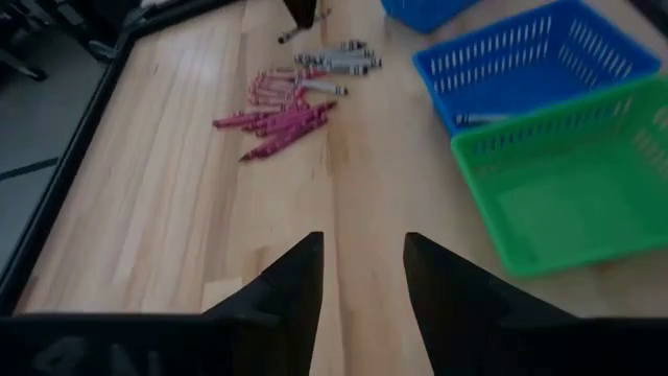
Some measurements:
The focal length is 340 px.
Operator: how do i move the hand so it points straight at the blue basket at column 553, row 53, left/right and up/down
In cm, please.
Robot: right: 20.4 cm, then up: 7.0 cm
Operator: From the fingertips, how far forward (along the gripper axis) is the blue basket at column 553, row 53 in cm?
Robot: 26.2 cm
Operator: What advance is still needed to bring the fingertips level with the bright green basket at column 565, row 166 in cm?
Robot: 17.2 cm
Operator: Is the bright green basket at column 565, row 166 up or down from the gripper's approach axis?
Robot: down
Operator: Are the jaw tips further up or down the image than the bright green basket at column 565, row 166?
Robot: down
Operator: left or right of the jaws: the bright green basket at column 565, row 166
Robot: right
